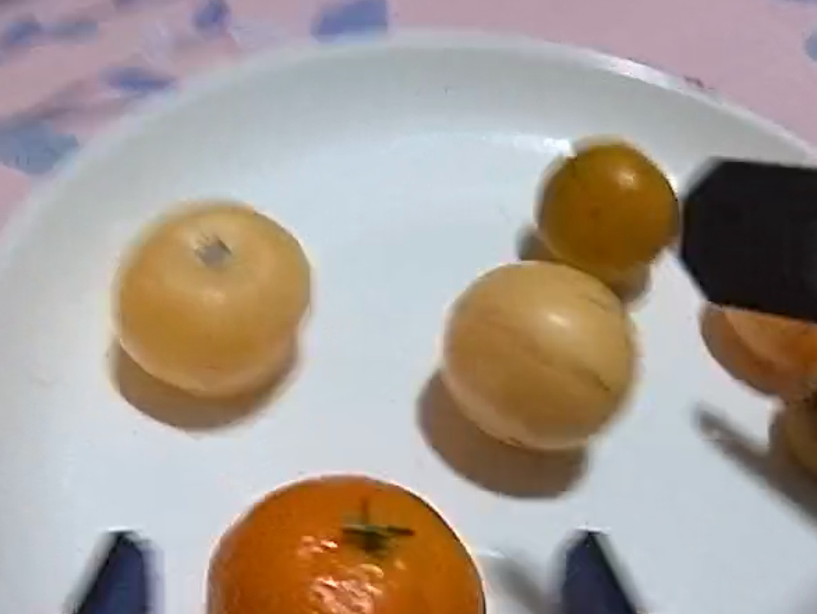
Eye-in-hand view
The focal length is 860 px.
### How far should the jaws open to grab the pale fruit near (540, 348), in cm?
3.8cm.

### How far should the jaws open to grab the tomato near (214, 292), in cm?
3.9cm.

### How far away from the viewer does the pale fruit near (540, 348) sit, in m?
0.161m.

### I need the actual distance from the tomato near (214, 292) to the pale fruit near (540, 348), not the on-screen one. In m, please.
0.066m.

